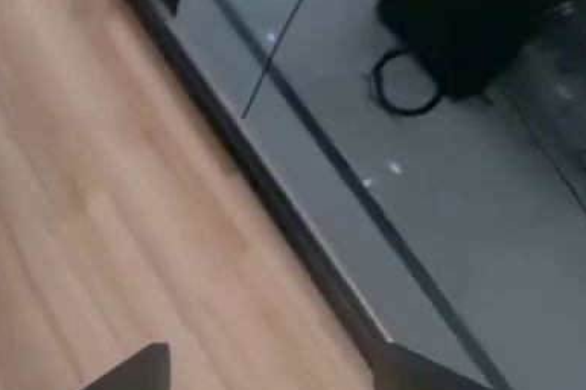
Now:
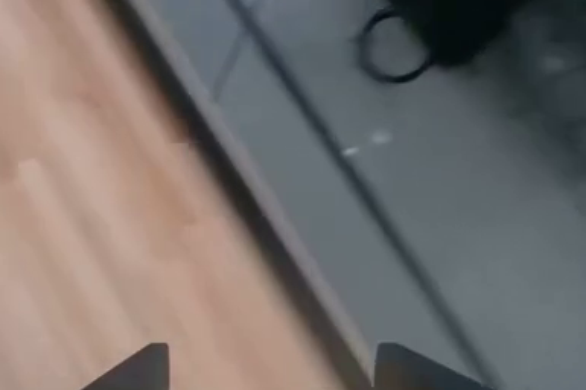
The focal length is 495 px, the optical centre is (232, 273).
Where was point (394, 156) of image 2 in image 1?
[410, 186]
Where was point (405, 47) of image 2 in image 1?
[417, 83]
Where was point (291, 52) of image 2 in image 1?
[306, 89]
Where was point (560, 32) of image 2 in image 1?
[567, 64]
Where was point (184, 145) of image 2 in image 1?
[234, 178]
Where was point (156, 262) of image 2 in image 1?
[214, 287]
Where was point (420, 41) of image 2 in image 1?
[430, 77]
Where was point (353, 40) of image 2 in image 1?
[366, 77]
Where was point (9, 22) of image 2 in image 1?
[75, 71]
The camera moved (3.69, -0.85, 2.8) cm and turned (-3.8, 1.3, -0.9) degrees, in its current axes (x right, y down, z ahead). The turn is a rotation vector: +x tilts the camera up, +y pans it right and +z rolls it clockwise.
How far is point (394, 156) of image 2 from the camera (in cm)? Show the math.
Same point in image 1: (410, 186)
Lens distortion: small
Without the rotation = (410, 186) rotated by (3.8, -1.3, 0.9) degrees = (401, 155)
Shift in x = 401 - 394 = 7 px, too small to triangulate
Depth by eye ≈ 185.7 cm
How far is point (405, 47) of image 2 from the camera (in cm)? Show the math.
Same point in image 1: (417, 83)
Lens distortion: small
Without the rotation = (417, 83) rotated by (3.8, -1.3, 0.9) degrees = (413, 49)
Shift in x = 413 - 405 = 8 px, too small to triangulate
Depth by eye ≈ 207.8 cm
